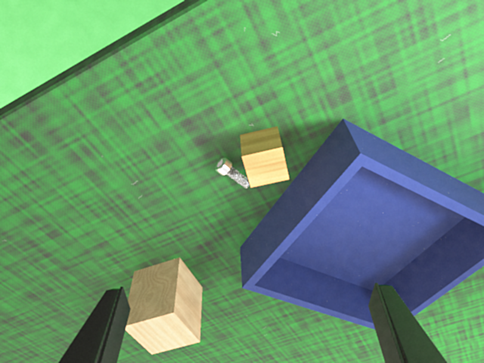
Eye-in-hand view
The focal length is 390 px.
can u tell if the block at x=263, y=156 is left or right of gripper right
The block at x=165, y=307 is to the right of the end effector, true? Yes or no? no
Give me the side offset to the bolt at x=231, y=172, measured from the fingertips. 0.01 metres left
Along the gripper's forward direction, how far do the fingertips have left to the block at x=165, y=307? 0.11 metres
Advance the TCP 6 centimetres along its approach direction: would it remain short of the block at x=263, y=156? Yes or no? yes
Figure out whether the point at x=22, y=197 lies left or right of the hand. left
